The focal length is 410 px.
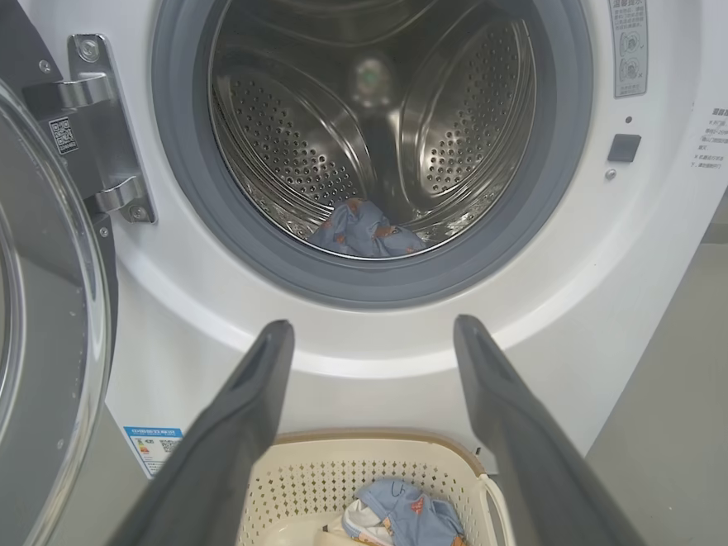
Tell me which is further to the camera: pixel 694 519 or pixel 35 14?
pixel 694 519

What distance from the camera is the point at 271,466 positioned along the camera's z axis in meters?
0.457

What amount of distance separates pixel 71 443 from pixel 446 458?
36.3 cm

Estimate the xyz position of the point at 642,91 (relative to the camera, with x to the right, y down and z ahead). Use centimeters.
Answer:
(20.7, -13.5, 28.1)

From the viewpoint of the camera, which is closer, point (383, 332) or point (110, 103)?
point (110, 103)

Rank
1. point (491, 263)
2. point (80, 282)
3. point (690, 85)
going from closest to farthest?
point (80, 282), point (690, 85), point (491, 263)

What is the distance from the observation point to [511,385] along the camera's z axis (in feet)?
0.254

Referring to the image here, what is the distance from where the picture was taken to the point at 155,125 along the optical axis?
0.957ft

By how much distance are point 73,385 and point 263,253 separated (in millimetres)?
176

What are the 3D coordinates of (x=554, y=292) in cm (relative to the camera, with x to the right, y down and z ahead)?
(18.1, 1.9, 37.6)

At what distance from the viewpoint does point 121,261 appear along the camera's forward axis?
340mm

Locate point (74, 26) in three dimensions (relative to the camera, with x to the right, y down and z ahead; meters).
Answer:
(-0.187, -0.159, 0.255)

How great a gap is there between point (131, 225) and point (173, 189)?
0.050m

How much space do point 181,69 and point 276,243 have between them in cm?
15.6

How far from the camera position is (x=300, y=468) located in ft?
1.537

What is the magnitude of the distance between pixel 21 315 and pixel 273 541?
40.4 cm

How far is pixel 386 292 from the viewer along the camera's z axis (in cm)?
38.0

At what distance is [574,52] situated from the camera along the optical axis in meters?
0.265

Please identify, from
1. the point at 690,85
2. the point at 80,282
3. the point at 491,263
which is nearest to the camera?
the point at 80,282

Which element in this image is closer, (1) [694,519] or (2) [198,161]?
(2) [198,161]

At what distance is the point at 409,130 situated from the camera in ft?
1.928

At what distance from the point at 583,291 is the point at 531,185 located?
4.57 inches

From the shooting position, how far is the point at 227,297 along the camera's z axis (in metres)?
0.378
